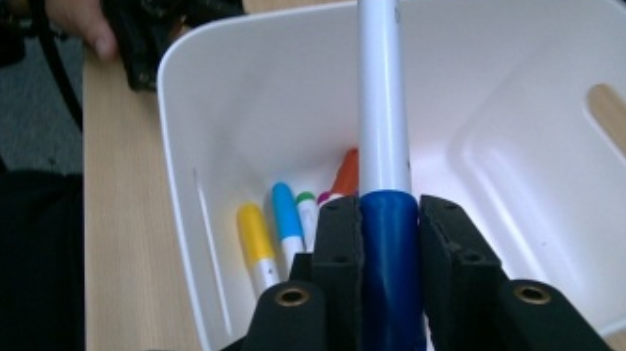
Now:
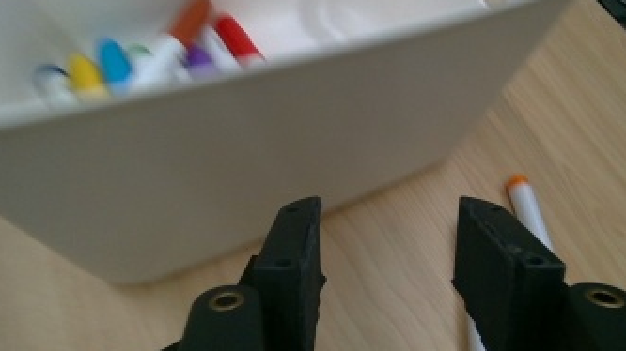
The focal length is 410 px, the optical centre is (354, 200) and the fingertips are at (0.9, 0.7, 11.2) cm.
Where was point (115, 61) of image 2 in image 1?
[287, 206]
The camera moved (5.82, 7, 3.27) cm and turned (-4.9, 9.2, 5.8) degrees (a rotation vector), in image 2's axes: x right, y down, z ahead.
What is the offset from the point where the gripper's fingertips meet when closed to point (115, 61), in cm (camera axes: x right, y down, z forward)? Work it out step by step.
In image 1: (287, 206)
Lens distortion: small
Corrected for the turn = (287, 206) rotated by (4.9, -9.2, -5.8) degrees = (216, 181)
Parallax in y = 181 - 61 = 120 px
Pixels from centre = 181 - 200 = -19 px
Depth = (focal length · move down - pixels from centre · move ahead) / parallax = (410 · 7 - (-19) · 3.27) / 120 = (2870 - (-62.13)) / 120 = 2932.13 / 120 = 24.4 cm
Right of the camera ≈ -14.4 cm
Down from the camera ≈ -8.4 cm
Offset = (right, down, depth) - fingertips = (-14.4, -8.4, 24.4) - (0.9, 0.7, 11.2) = (-15.3, -9.1, 13.2) cm
Between the fingers? no
